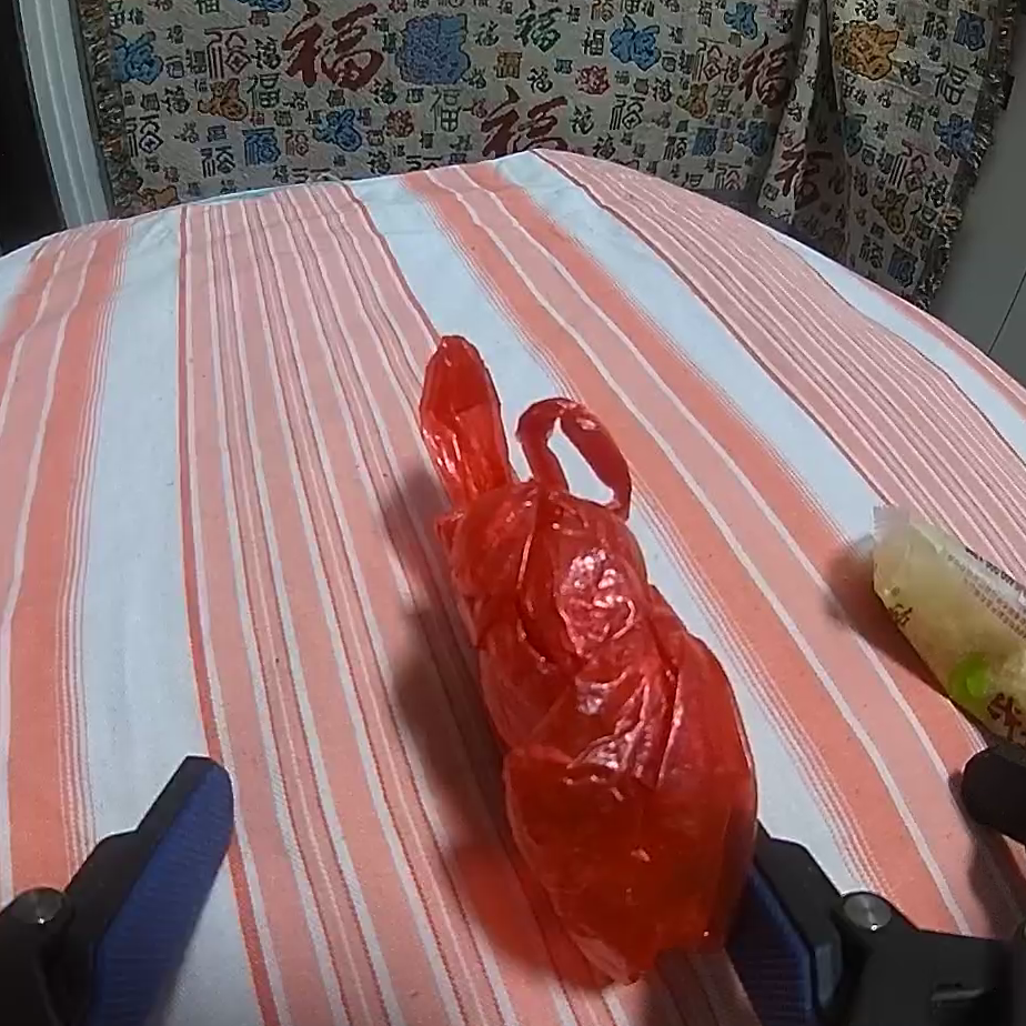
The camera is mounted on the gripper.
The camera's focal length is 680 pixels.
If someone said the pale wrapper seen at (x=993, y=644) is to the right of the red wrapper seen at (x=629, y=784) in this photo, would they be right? yes
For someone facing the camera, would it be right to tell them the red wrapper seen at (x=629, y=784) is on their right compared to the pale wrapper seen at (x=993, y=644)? yes
